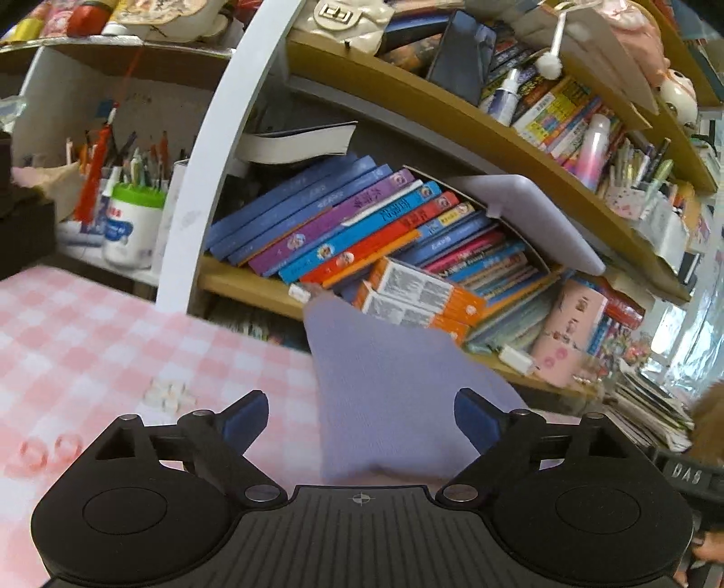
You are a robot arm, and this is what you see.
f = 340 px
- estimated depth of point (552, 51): 28cm
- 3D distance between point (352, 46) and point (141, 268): 37cm
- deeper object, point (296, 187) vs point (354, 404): point (296, 187)
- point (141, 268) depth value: 37cm
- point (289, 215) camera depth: 40cm
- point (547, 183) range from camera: 42cm
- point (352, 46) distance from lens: 28cm
